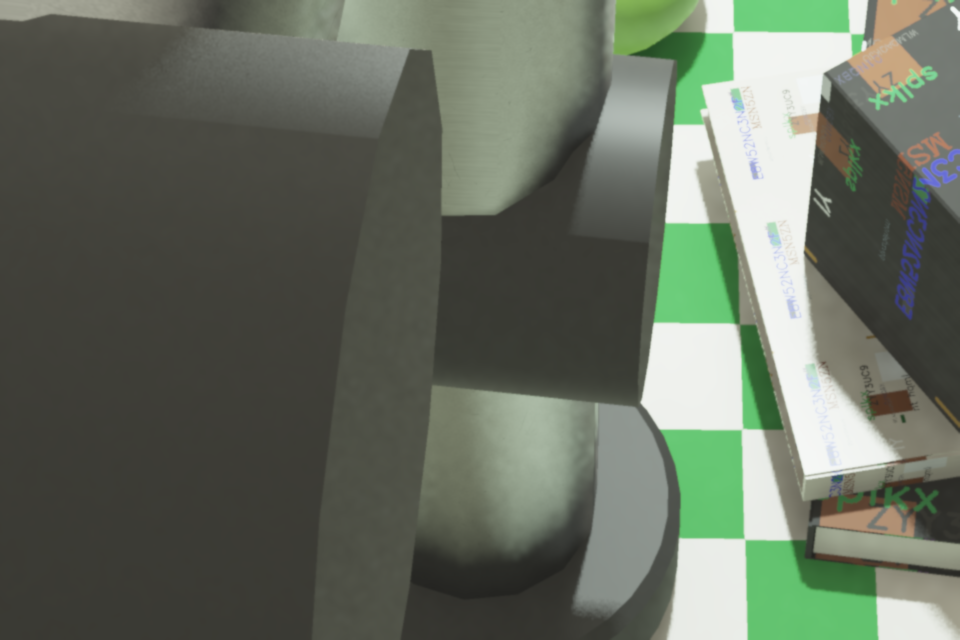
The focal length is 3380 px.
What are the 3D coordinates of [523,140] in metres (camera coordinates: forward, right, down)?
(0.824, 0.011, -0.044)

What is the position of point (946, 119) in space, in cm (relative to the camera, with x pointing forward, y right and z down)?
(96.3, 13.3, -5.7)

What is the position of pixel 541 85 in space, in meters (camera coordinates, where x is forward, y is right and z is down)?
(0.815, 0.015, -0.057)

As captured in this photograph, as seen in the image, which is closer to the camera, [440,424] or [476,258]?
[476,258]

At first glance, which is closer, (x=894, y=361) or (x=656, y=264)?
(x=656, y=264)

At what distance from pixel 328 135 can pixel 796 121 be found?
29.72 inches

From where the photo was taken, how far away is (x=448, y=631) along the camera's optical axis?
3.213 feet

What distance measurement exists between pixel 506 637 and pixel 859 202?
16.5 centimetres

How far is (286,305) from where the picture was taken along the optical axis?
0.324 m

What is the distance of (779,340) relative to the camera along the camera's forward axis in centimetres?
103.3

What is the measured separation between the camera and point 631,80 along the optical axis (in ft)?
2.802

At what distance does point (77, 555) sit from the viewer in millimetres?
324

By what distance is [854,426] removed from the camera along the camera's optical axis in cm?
101.6

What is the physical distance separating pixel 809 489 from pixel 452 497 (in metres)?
0.130

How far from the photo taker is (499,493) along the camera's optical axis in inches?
36.87

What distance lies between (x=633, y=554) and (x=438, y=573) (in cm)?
5.9

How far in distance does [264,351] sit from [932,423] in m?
0.711

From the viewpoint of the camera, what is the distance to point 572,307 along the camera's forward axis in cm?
84.1

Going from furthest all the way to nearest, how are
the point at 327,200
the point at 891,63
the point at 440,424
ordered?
the point at 891,63
the point at 440,424
the point at 327,200

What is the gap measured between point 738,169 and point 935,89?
11.3cm

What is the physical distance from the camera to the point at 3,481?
32.3cm

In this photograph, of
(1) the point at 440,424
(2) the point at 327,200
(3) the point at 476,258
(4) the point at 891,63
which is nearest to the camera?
(2) the point at 327,200
